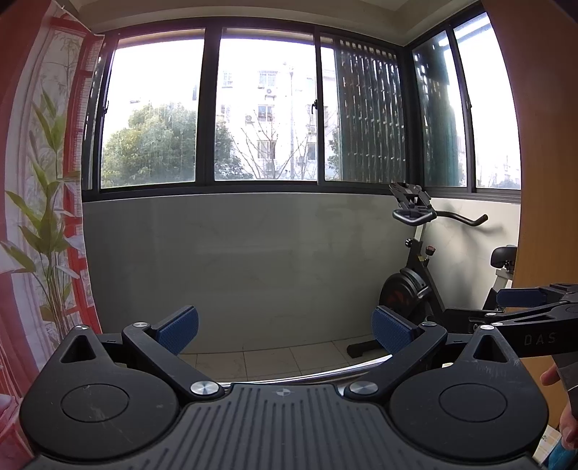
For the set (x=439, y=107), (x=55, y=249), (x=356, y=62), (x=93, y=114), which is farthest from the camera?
(x=356, y=62)

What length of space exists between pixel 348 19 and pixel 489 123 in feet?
4.004

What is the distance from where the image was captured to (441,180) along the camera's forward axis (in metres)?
1.635

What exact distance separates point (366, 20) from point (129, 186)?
2.037m

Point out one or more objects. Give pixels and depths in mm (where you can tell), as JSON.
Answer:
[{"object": "window", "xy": [260, 109]}, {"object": "grey wall", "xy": [253, 268], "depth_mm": 1605}, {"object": "exercise bike", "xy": [415, 282], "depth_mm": 1335}]

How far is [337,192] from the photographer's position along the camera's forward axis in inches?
67.04

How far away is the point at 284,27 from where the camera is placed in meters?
1.497

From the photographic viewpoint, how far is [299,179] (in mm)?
1737

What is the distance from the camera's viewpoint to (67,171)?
2.221 feet

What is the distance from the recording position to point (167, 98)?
4.830 feet

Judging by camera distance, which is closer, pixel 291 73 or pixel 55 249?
pixel 55 249

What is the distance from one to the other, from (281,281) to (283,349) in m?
0.453

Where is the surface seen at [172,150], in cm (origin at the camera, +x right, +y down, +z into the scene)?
(-70.7, -60.1, 154.6)

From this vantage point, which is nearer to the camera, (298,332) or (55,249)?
(55,249)

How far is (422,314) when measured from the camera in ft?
4.139

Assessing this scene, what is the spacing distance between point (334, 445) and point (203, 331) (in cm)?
172.4

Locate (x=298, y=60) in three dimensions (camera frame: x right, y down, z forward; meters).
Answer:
(0.100, -1.292, 1.583)

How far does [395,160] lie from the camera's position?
1884 millimetres
